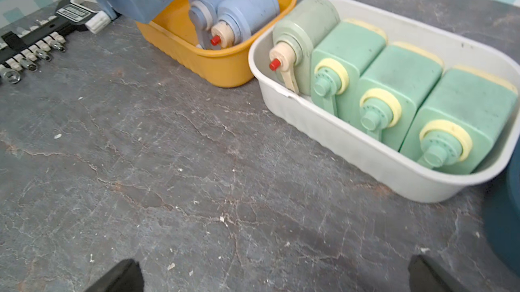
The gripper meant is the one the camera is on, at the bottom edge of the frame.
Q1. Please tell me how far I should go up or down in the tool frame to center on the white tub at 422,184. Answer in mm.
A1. down 45

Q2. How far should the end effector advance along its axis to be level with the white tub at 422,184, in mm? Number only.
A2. 109

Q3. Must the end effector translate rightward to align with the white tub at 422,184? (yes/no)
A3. Yes.

